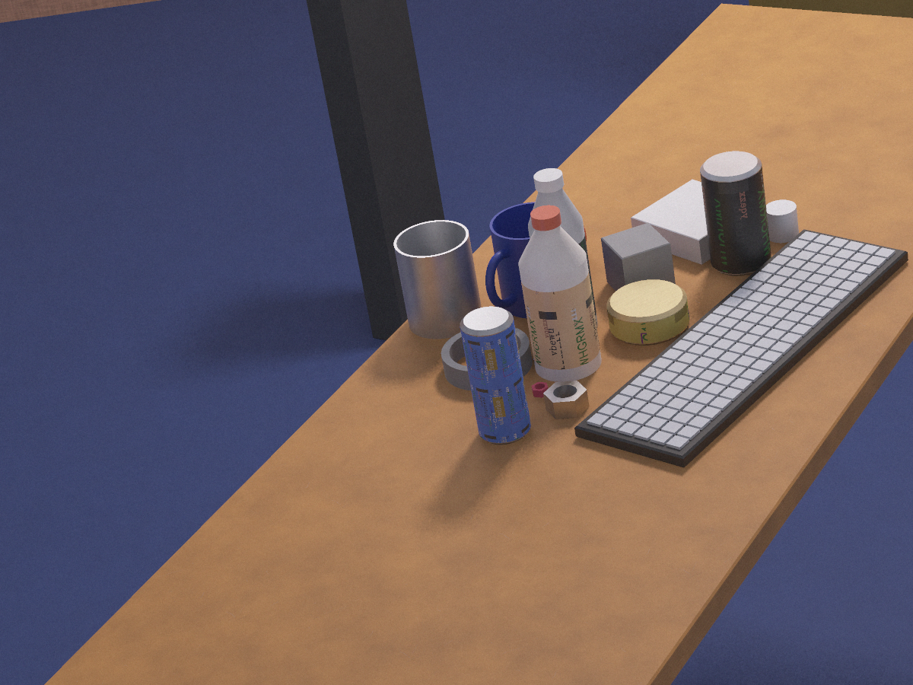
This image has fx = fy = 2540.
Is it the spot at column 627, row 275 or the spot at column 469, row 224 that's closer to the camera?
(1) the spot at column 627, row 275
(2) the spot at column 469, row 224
(1) the spot at column 627, row 275
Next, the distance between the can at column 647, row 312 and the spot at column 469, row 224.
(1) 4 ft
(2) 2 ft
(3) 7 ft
(3) 7 ft
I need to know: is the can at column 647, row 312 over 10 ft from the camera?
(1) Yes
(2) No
(2) No
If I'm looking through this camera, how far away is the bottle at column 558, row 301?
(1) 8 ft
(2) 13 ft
(1) 8 ft
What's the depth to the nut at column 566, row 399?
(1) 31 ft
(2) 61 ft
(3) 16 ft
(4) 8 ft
(4) 8 ft
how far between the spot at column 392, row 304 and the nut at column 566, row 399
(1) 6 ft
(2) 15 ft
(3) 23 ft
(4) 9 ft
(1) 6 ft
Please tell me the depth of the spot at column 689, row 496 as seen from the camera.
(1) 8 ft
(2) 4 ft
(1) 8 ft
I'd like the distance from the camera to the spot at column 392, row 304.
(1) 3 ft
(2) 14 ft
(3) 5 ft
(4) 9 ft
(2) 14 ft
